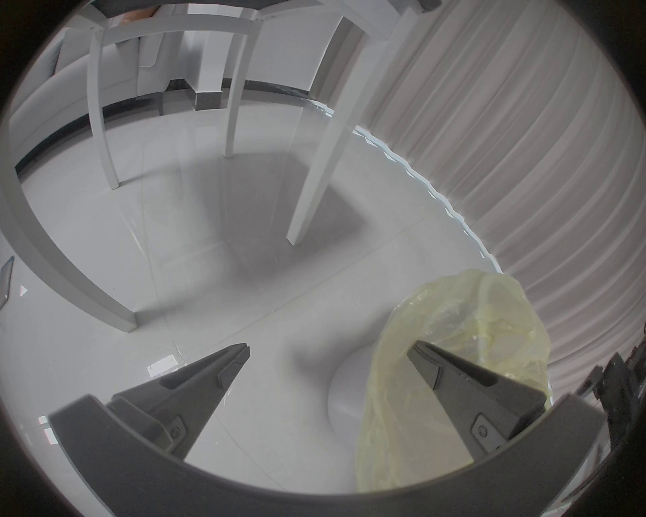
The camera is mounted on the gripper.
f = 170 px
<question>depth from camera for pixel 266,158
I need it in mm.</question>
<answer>~509 mm.</answer>
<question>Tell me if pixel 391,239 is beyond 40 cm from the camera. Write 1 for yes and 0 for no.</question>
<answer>1</answer>
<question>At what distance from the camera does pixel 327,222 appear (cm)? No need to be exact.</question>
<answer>~44 cm.</answer>
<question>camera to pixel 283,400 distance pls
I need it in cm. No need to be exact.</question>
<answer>~20 cm.</answer>
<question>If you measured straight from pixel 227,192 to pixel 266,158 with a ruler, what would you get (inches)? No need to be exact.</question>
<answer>~9 in.</answer>
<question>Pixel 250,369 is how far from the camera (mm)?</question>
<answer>~213 mm.</answer>
